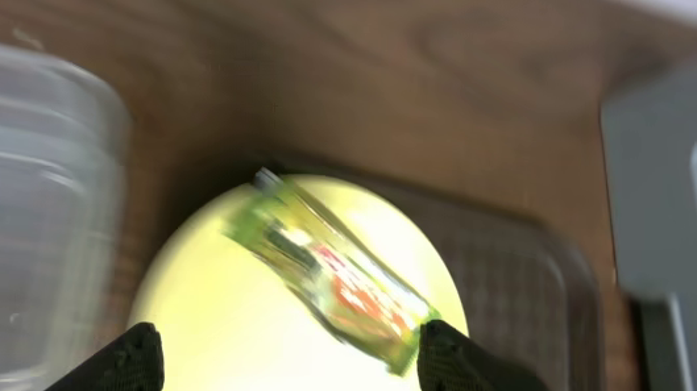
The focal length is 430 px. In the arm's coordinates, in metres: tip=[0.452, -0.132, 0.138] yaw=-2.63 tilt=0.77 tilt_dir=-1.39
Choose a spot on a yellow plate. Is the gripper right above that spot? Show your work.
Yellow plate: at (264, 374)
Going straight down, the gripper lands at: (203, 321)
Gap right in the picture ≈ 0.034 m
Gap up in the picture ≈ -0.027 m
Picture right, in the arm's axes = (cos(yaw), sin(yaw)) = (cos(-2.63), sin(-2.63)) = (-0.872, -0.490)
Picture up, in the arm's axes = (-sin(yaw), cos(yaw)) = (0.490, -0.872)
Move = gap right × picture right + gap up × picture up = 0.034 × (-0.872, -0.490) + (-0.027) × (0.490, -0.872) = (-0.043, 0.007) m
Target = tip + move = (0.452, -0.132) + (-0.043, 0.007) = (0.409, -0.125) m
Distance to move = √((-0.043)² + 0.007²) = 0.044 m
Lined up (within 0.02 m)? 0.044 ≥ 0.02, so no
